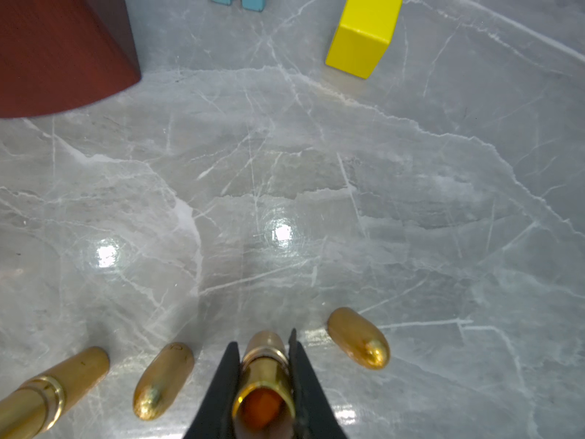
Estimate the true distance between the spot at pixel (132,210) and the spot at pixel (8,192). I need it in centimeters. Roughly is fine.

7 cm

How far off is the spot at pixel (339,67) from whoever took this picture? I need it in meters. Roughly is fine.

0.16 m

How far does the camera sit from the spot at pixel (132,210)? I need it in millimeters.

135 mm

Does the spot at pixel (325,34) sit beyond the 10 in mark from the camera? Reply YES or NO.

NO

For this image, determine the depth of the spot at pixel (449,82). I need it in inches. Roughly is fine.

7 in

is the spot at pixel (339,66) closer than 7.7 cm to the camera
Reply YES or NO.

NO

